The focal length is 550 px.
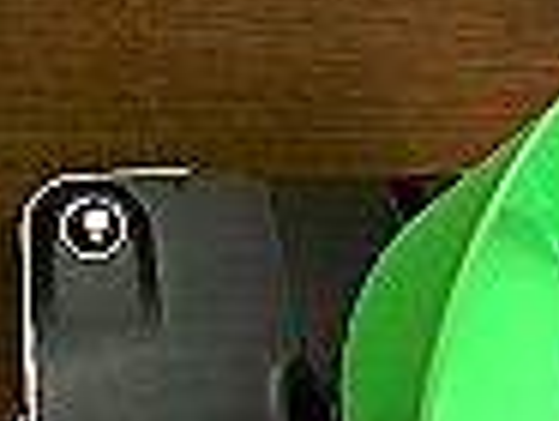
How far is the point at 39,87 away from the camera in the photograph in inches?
26.41

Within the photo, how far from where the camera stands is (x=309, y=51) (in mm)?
908

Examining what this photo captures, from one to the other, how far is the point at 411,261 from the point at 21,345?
453 mm

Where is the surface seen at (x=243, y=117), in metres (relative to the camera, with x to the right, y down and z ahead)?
(-0.050, -0.130, 0.773)

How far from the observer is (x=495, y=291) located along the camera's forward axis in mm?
169

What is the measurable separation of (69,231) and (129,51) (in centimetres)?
39.3

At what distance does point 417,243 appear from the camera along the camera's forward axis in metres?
0.14

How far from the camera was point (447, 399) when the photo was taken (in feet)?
0.54

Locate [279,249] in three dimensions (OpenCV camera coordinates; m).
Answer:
(0.000, 0.039, 0.535)

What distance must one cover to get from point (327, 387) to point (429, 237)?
0.38 meters

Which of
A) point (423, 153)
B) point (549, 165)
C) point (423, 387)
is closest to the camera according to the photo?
point (423, 387)

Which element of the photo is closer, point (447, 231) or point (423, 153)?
point (447, 231)

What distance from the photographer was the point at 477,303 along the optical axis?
16.8cm

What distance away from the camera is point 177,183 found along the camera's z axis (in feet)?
1.74

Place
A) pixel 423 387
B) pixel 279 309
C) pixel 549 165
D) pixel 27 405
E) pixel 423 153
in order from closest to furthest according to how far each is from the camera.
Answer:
pixel 423 387 → pixel 549 165 → pixel 27 405 → pixel 279 309 → pixel 423 153

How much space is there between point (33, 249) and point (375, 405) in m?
0.40

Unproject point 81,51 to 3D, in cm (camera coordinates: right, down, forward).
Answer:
(-26.4, -21.2, 74.2)

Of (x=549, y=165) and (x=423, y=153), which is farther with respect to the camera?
(x=423, y=153)

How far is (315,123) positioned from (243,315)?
0.42 m

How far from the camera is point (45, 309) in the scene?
44.0 centimetres

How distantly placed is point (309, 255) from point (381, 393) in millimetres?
467

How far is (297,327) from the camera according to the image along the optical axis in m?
0.54

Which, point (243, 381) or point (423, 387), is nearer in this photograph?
point (423, 387)
